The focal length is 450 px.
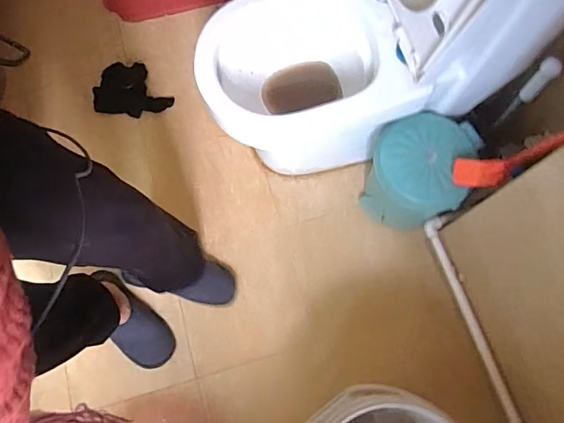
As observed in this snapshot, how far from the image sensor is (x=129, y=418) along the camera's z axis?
1069 millimetres

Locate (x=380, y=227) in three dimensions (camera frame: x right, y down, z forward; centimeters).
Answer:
(25.6, 4.3, 118.1)

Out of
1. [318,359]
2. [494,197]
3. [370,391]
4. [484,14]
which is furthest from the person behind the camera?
[318,359]

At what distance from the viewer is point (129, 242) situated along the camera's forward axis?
0.709 m

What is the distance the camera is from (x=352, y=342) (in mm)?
1071

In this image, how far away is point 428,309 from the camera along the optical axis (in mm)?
1073

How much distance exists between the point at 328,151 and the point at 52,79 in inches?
32.22

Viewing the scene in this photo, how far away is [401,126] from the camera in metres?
0.949

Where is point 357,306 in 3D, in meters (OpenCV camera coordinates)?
(0.184, 0.232, 1.110)

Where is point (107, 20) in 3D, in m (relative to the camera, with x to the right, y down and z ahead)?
(-0.537, -0.587, 1.386)

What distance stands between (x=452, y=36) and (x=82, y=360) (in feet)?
3.441

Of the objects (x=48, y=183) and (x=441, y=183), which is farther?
(x=441, y=183)

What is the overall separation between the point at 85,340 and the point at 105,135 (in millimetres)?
562

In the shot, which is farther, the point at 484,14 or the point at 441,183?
the point at 441,183

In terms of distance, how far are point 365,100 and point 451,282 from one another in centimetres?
48.3

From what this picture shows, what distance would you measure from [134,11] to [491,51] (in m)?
1.250

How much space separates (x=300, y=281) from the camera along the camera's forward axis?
115.1cm

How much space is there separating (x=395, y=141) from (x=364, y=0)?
0.305m

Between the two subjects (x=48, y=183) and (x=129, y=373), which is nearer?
(x=48, y=183)

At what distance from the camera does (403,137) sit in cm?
94.9

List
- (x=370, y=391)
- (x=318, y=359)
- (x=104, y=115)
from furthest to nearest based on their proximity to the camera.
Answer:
(x=104, y=115), (x=318, y=359), (x=370, y=391)

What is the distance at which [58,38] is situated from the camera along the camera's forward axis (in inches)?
53.63

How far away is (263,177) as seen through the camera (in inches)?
48.42
